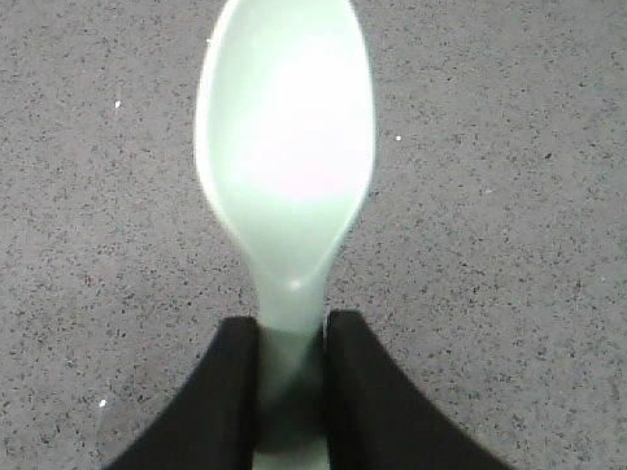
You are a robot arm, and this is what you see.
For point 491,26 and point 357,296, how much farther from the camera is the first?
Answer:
8.1 cm.
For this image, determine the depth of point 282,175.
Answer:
11.3 cm.
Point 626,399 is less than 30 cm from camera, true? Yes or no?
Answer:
No.
